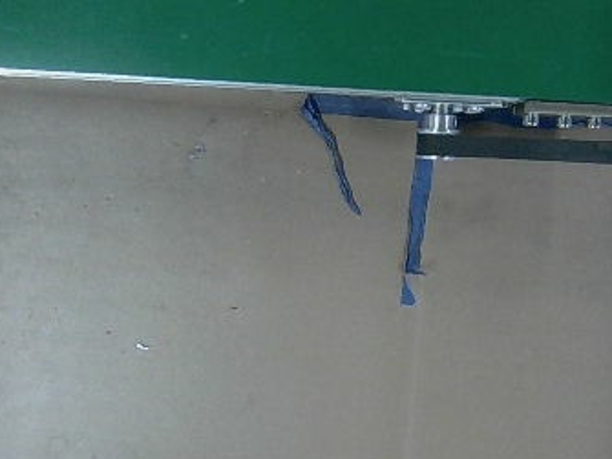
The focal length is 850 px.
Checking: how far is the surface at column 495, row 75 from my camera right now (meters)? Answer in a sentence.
The surface at column 495, row 75 appears at a camera distance of 0.37 m.
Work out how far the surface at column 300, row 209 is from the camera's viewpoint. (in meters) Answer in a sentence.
The z-distance from the camera to the surface at column 300, row 209 is 0.45 m.
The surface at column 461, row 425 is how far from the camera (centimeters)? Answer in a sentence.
The z-distance from the camera to the surface at column 461, row 425 is 45 cm.
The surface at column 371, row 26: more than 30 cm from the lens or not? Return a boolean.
True
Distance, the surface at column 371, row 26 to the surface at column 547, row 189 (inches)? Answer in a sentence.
The estimated distance from the surface at column 547, row 189 to the surface at column 371, row 26 is 5 in.
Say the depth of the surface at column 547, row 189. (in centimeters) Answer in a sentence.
The camera is separated from the surface at column 547, row 189 by 44 cm.
